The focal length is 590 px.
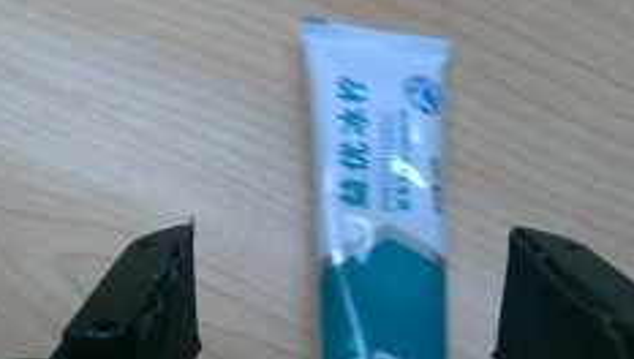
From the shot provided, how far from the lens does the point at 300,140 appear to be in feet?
0.593

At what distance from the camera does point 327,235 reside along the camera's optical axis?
15.6 centimetres

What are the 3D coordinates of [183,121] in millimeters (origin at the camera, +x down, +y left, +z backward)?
(-17, 40, -180)

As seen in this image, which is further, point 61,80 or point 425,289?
point 61,80

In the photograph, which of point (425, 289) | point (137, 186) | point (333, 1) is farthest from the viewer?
point (333, 1)

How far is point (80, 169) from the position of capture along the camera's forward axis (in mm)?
173

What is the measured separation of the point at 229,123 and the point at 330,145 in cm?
3.6

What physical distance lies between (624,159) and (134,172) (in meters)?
0.150

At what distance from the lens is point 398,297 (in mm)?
149

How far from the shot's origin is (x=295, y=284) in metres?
0.168

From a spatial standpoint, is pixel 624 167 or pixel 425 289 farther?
pixel 624 167

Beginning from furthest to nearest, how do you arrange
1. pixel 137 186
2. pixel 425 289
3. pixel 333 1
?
1. pixel 333 1
2. pixel 137 186
3. pixel 425 289

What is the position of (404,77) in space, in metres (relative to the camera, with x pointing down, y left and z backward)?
(-0.029, -0.025, -0.176)

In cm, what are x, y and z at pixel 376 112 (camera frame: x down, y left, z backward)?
(-1.8, -1.6, -16.8)

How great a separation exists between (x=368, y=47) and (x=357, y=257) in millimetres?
65

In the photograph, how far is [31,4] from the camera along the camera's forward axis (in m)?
0.188

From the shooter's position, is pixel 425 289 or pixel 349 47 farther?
pixel 349 47

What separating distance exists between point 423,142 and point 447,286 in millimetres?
42

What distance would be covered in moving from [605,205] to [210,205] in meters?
0.119

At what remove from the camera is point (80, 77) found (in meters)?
0.181

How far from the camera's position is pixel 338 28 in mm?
180

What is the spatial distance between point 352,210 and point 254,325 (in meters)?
0.043

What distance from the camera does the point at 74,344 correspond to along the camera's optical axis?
0.217ft
